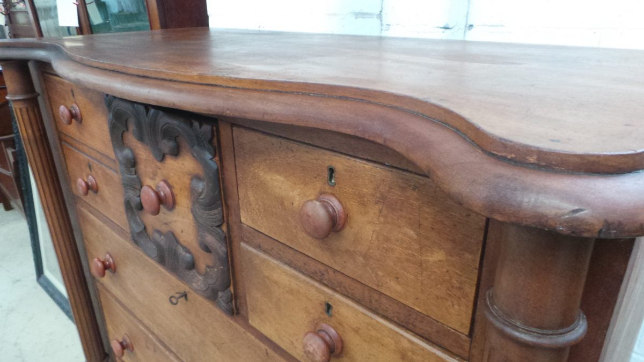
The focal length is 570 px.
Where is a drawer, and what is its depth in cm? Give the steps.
Pixel: (374, 228)
Endpoints: (235, 154), (475, 280)
Span in the image = √((475 - 235)² + (280 - 154)²) = 271 px
Physical span ≈ 34.0 cm
Depth = focal length × physical span / span in the image = 570 × 34.0 / 271 = 71.5 cm
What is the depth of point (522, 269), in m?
0.553
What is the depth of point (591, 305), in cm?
62.9
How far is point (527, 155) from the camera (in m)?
0.497
